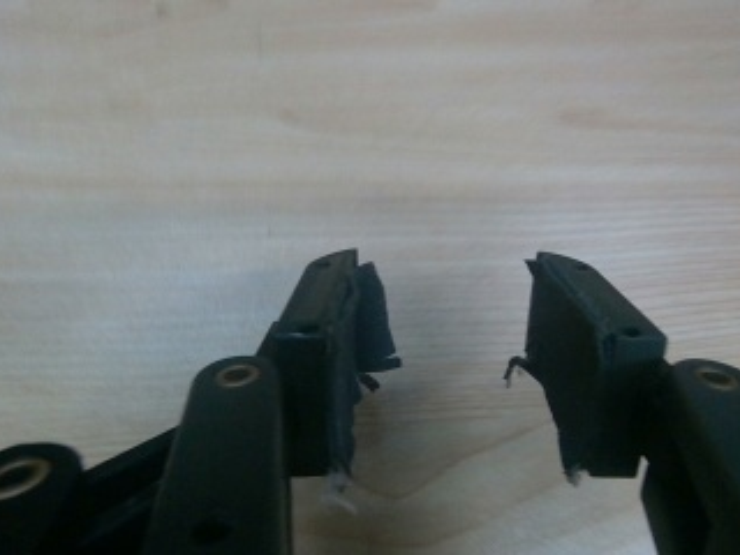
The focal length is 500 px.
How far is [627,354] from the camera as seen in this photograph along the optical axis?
7.2cm

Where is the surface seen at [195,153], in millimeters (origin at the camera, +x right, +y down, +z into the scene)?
(-48, -34, 142)

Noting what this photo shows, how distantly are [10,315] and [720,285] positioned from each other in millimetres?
187

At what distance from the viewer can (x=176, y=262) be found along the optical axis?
0.129 m

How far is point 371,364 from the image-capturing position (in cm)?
12.2

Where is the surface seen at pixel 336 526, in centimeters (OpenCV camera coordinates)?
(-0.7, 5.4, 10.9)

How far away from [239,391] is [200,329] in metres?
0.058

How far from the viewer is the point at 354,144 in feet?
0.486

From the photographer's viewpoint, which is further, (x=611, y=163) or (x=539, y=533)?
(x=611, y=163)

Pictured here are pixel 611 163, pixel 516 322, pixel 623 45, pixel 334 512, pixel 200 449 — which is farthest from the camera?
pixel 623 45

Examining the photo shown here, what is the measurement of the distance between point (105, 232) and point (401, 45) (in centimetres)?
10.7

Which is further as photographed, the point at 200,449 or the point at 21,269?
the point at 21,269

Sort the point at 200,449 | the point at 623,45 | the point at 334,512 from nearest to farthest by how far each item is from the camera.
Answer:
the point at 200,449, the point at 334,512, the point at 623,45

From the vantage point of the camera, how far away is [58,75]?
149mm

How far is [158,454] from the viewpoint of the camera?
6.9cm

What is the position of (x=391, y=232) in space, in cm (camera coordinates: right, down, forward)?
(0.6, -1.2, 13.8)

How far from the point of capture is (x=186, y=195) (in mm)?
137

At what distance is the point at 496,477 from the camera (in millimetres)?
115

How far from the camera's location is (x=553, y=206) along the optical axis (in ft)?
0.478

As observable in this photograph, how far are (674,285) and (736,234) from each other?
32 millimetres

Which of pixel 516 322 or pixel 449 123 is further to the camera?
pixel 449 123

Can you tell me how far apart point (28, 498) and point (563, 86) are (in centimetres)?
17.3
